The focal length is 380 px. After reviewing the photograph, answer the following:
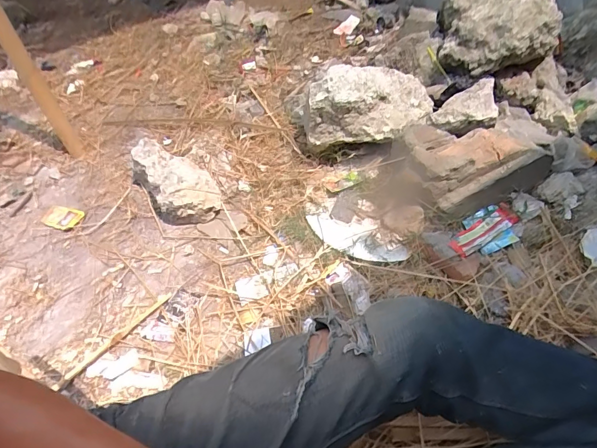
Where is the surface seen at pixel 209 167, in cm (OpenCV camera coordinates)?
(-26.0, -16.5, 111.5)

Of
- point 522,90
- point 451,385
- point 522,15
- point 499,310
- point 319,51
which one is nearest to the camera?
point 451,385

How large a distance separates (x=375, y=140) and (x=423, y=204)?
0.231m

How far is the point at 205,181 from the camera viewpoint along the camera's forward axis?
1.032 m

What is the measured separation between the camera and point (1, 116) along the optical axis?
124.2 cm

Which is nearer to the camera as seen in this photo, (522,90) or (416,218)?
(416,218)

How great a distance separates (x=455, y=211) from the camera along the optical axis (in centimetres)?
89.8

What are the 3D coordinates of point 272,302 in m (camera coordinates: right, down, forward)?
(-0.058, 0.172, 0.842)

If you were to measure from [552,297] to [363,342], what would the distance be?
0.537 metres

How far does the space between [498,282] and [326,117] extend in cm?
56.8

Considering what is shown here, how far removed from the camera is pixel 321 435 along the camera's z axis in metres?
0.409

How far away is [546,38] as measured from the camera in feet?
3.528

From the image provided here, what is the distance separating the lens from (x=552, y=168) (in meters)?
0.936

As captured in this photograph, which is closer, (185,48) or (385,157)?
(385,157)

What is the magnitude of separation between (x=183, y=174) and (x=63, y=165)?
40.1cm

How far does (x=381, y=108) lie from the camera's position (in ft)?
3.346

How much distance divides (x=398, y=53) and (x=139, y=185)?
902 mm

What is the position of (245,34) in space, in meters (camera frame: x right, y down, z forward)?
(-0.224, -0.803, 1.624)

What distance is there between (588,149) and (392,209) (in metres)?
0.511

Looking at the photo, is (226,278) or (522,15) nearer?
(226,278)

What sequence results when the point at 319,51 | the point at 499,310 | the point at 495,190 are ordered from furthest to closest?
the point at 319,51, the point at 495,190, the point at 499,310

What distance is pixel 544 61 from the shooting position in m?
1.181

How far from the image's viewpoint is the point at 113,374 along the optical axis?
2.508 feet
